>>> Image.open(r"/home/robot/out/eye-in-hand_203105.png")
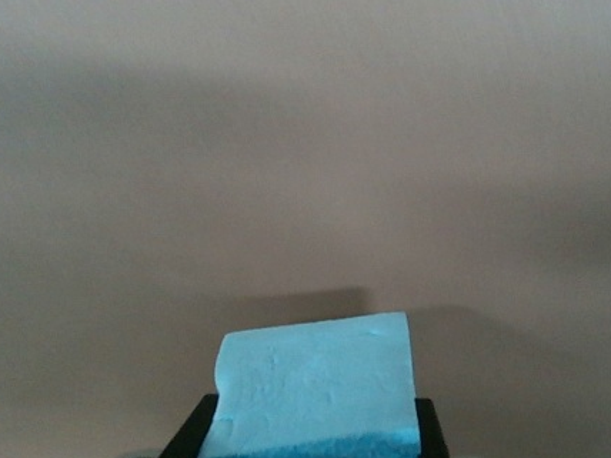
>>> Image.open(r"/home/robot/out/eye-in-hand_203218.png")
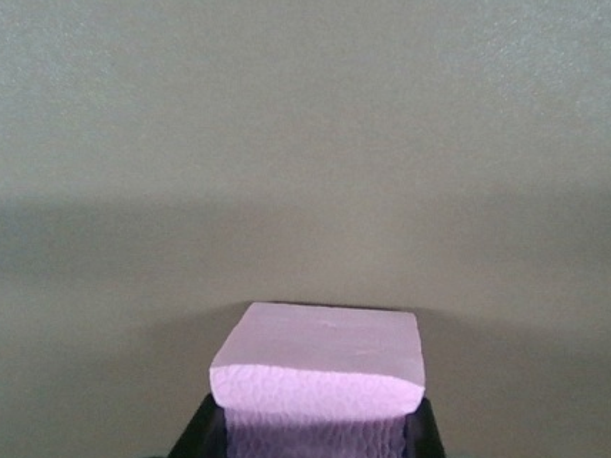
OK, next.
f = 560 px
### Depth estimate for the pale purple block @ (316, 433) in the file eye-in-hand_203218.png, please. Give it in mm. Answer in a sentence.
I'd estimate 144 mm.

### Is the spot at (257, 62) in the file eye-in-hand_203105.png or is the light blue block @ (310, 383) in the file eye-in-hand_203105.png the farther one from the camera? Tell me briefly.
The spot at (257, 62) in the file eye-in-hand_203105.png, I'd say.

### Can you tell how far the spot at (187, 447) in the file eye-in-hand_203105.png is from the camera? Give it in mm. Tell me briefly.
Maybe 131 mm.

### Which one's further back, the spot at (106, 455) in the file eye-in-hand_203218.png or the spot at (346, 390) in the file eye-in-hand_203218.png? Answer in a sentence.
The spot at (106, 455) in the file eye-in-hand_203218.png lies farther out.

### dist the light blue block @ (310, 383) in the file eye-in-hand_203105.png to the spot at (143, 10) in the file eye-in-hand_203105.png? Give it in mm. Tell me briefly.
Looks like 131 mm.

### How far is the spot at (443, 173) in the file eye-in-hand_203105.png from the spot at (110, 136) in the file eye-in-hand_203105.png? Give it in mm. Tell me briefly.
Approximately 116 mm.

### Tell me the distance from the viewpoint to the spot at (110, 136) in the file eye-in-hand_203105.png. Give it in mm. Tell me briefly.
About 198 mm from the camera.

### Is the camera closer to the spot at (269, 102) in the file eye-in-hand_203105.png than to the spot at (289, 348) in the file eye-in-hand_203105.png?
Nope

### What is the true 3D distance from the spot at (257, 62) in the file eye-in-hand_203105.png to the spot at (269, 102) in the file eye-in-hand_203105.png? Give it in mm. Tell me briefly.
13 mm

